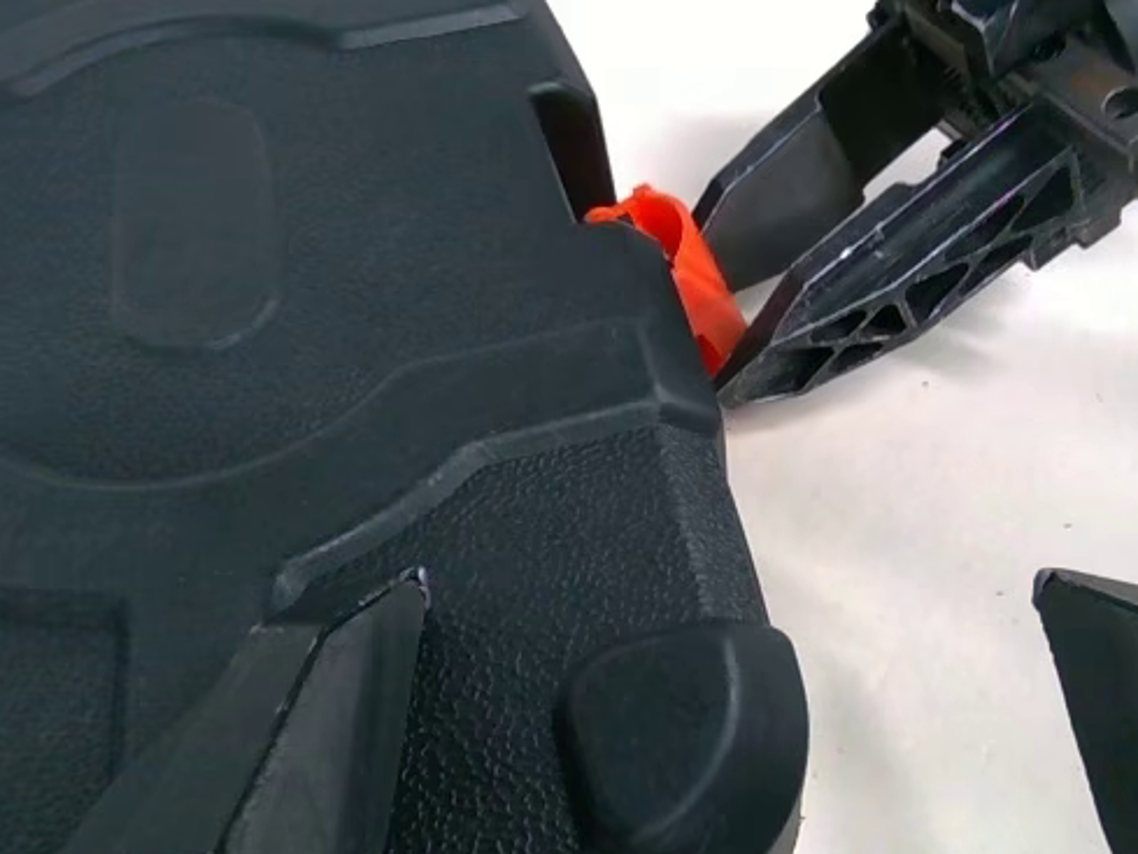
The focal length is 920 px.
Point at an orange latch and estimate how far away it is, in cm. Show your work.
Position in the image: (690, 250)
Opposite edges: (626, 200), (738, 340)
Apparent size = √((738 − 626)² + (340 − 200)²) = 179 px
Physical size ≈ 3.4 cm
Distance = focal length × physical size / apparent size = 920 × 3.4 / 179 = 17.5 cm
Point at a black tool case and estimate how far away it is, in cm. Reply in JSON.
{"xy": [364, 708], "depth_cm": 8.4}
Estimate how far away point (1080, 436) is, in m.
0.192
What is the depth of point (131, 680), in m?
0.098
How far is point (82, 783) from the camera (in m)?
0.094
